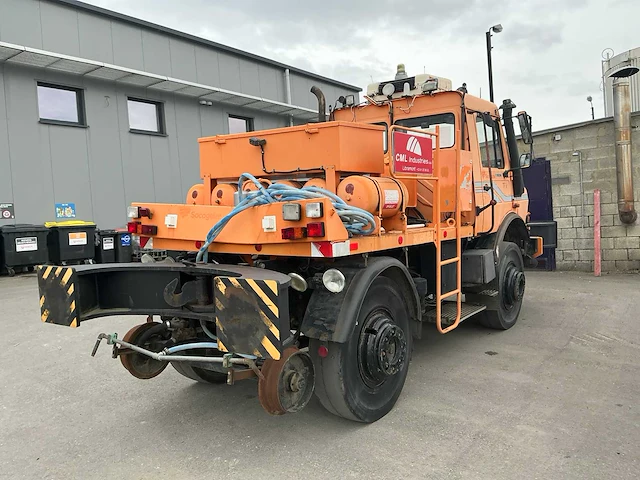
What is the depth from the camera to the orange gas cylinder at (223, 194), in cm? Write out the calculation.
Edge pixels: (211, 194), (235, 194)
Actual size across the view ≈ 20.2 cm
Size in pixels = 235 - 211 = 24 px
Focal length ≈ 500 px
Distance from the camera = focal length * actual size / size in pixels = 500 * 20.2 / 24 = 420.8 cm
